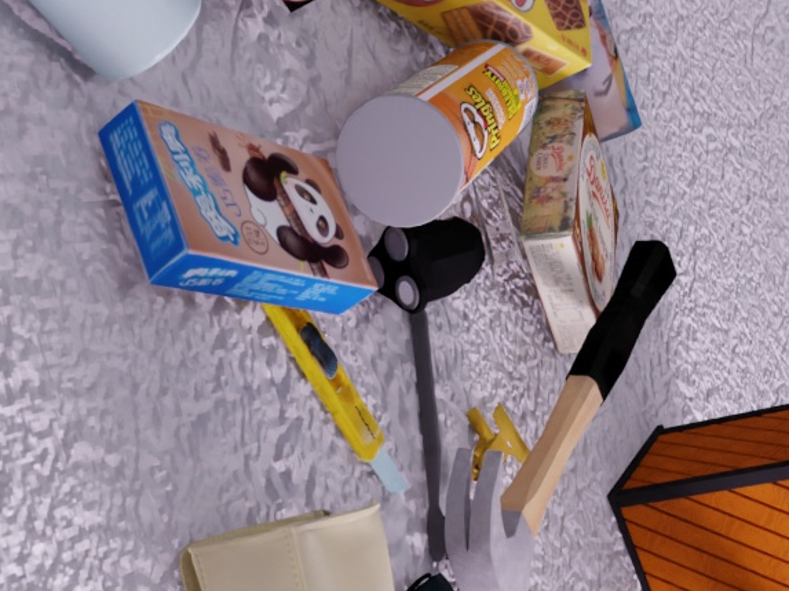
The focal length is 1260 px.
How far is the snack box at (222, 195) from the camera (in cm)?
66.2
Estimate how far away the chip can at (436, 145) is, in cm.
80.0
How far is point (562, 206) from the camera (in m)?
0.947
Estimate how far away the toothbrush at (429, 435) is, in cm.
80.8
